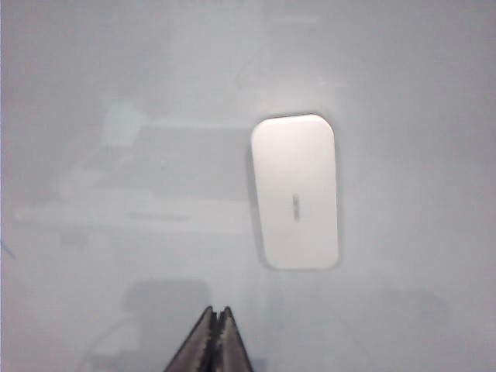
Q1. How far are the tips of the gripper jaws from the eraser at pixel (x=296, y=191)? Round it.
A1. 20 cm

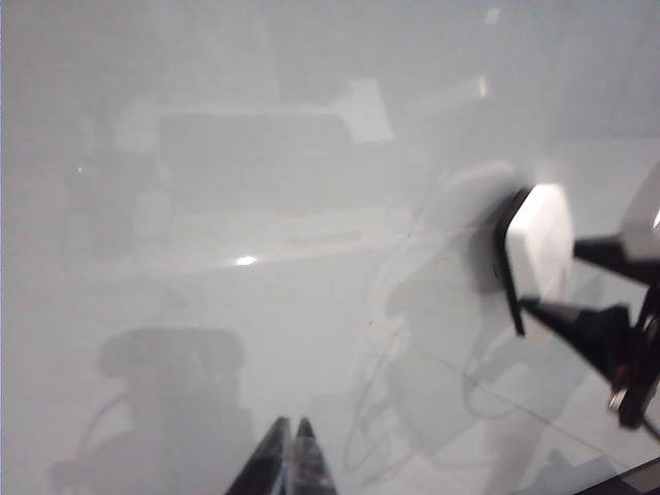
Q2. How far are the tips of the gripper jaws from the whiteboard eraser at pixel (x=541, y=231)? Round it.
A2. 28 cm

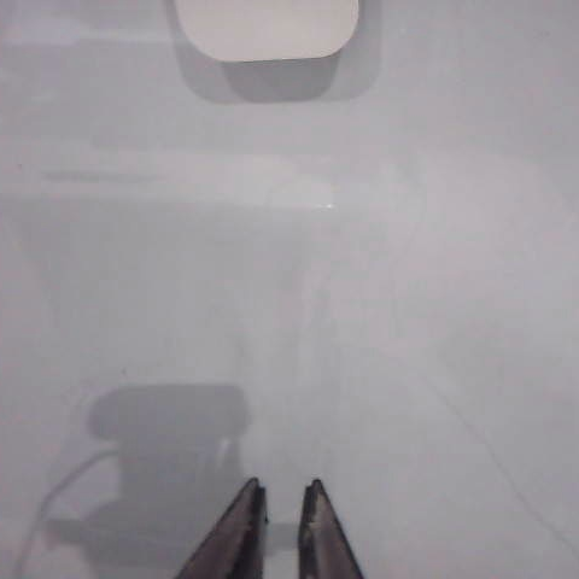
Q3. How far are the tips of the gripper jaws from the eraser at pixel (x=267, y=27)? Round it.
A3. 16 cm

